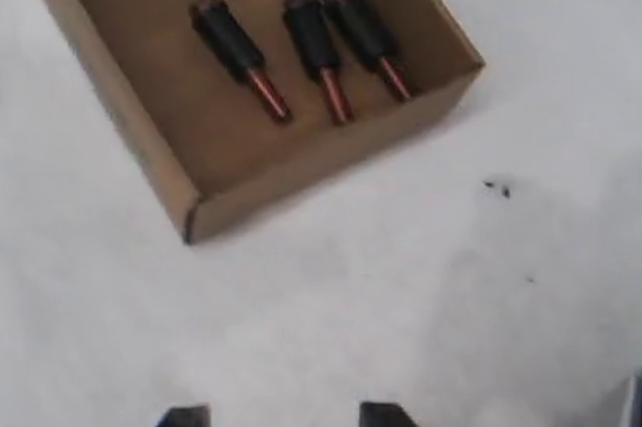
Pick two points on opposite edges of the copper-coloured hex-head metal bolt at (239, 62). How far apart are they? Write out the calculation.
Physical span ≈ 1.8 cm
Edge pixels: (229, 70), (259, 48)
Span in pixels = √((259 - 229)² + (70 - 48)²) = 37 px
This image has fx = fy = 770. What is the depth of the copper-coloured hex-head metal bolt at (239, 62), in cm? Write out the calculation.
Depth = focal length × physical span / span in pixels = 770 × 1.8 / 37 = 37.5 cm
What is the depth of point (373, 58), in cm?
37.9
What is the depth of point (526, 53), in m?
0.41
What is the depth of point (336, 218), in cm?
35.9
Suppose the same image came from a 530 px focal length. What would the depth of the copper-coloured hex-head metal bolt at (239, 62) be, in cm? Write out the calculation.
Depth = focal length × physical span / span in pixels = 530 × 1.8 / 37 = 25.8 cm
